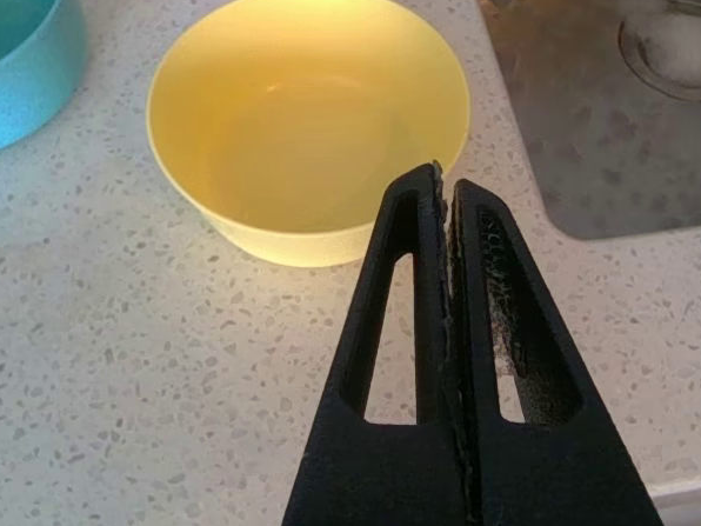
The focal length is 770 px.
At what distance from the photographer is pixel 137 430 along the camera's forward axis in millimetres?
272

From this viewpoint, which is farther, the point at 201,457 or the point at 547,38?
the point at 547,38

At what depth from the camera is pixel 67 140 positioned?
0.330 metres

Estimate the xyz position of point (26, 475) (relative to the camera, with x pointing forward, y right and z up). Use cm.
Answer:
(26.4, -11.0, -7.2)

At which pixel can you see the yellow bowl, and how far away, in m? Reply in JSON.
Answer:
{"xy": [308, 119], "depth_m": 0.334}

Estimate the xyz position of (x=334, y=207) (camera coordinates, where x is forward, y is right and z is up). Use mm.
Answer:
(316, -6, 23)

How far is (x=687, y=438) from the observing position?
0.270 meters

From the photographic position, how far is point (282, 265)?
303 mm

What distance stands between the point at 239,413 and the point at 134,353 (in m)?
0.046

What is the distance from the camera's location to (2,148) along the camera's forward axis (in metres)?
0.327

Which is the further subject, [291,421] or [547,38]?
[547,38]

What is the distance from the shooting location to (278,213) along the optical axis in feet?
1.027

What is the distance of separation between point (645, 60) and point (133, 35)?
454 mm

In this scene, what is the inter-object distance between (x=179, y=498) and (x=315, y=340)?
2.85 inches

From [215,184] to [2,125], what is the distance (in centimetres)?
9.3

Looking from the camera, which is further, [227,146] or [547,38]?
[547,38]

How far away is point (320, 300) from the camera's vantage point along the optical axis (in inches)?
11.67

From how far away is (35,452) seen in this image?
0.880 ft
